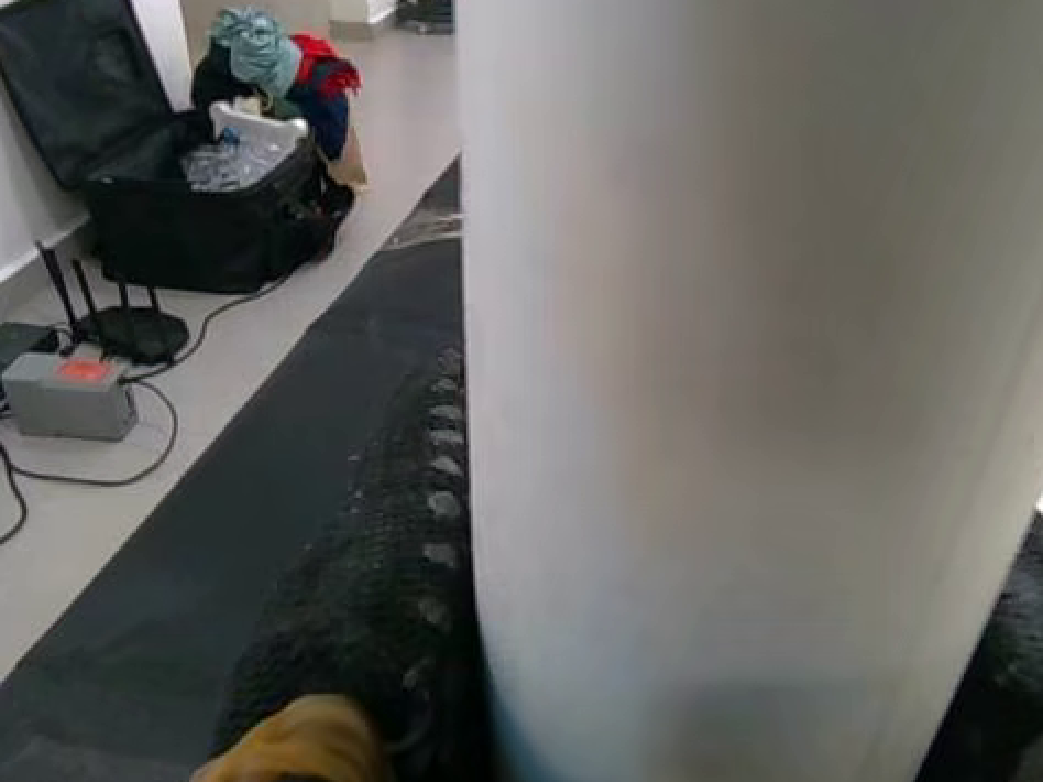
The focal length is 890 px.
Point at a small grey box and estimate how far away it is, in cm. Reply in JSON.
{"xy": [71, 395], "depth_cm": 117.5}
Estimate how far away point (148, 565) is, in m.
0.265
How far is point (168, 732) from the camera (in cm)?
22.1
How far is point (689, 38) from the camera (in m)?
0.046
